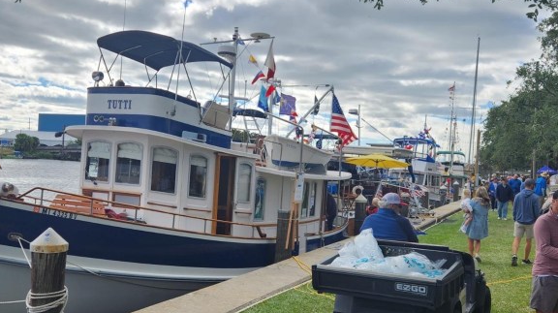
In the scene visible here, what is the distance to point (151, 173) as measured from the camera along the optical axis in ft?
31.8

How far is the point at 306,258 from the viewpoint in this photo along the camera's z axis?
36.5 feet

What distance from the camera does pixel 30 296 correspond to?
5706 millimetres

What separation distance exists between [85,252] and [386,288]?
5.06 meters

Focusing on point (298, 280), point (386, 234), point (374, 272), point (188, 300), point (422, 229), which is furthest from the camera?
point (422, 229)

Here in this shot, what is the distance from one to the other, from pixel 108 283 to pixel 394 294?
5.28 m

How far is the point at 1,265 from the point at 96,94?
3716mm

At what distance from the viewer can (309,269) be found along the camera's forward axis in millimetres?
9937

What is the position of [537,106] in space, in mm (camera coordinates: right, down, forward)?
(9607, -1873, 20030)

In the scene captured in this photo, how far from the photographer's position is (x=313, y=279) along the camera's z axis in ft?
16.5

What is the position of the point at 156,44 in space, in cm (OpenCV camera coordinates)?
(-234, -214, 1026)

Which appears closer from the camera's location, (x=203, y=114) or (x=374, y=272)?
(x=374, y=272)

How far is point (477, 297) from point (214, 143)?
6.36 m

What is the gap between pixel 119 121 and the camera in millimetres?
9764

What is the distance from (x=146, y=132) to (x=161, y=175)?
954mm

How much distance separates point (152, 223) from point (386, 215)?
5008 mm

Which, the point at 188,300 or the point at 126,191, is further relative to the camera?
the point at 126,191

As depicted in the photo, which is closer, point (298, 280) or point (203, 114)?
point (298, 280)

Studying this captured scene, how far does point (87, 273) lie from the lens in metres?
8.12

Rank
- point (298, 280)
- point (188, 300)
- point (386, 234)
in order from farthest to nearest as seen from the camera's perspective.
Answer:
point (298, 280), point (188, 300), point (386, 234)

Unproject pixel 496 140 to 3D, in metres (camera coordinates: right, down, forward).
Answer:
(17.78, -1.26, 43.96)

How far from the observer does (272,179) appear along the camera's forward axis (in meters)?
12.0

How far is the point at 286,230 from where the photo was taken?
1104 cm
